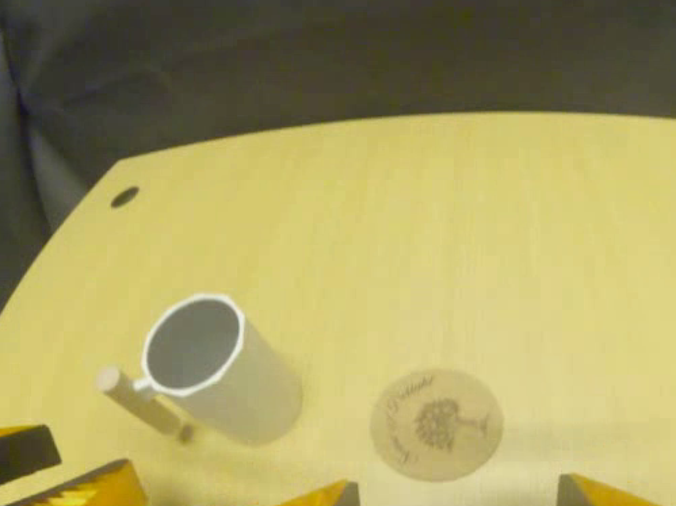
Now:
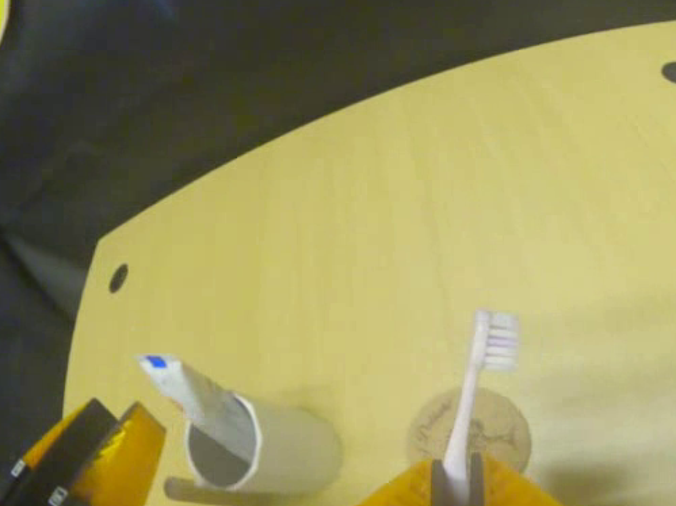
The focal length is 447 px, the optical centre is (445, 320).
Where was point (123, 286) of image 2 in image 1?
[126, 206]
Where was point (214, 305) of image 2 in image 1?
[211, 246]
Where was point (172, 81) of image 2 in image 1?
[269, 38]
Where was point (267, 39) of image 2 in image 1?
[369, 32]
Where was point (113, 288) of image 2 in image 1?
[114, 205]
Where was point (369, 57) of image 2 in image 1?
[445, 80]
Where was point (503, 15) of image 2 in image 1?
[575, 81]
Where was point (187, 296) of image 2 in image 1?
[187, 233]
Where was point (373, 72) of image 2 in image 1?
[442, 95]
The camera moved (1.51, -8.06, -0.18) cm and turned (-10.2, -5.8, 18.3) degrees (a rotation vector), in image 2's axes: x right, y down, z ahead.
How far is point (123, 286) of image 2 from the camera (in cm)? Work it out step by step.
Same point in image 1: (126, 206)
Lens distortion: too large to triangulate
Estimated depth ≈ 60.6 cm
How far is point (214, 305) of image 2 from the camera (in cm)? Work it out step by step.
Same point in image 1: (211, 246)
Lens distortion: too large to triangulate
Estimated depth ≈ 49.8 cm
